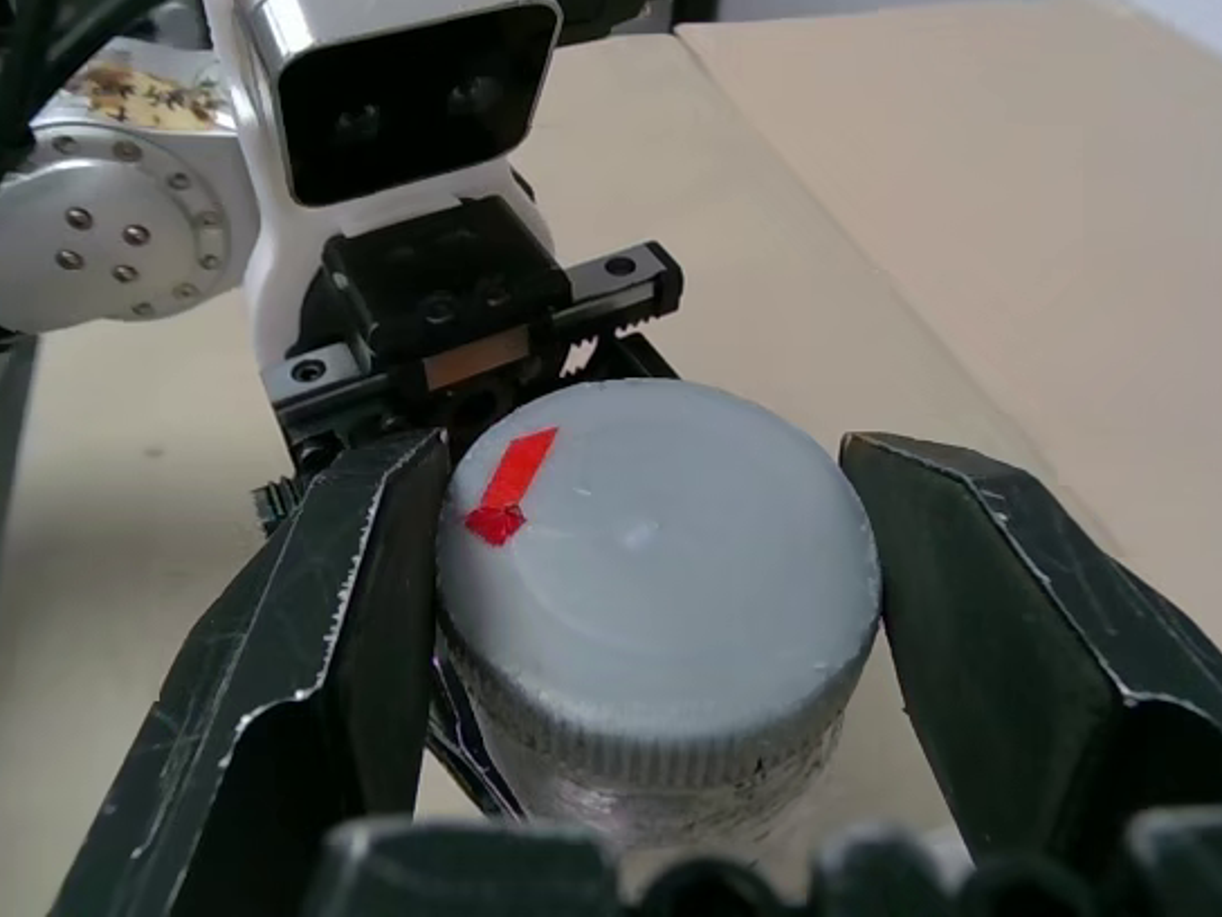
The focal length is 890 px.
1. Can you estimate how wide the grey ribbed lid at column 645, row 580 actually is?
about 4.3 cm
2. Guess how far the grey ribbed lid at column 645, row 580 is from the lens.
about 8.6 cm
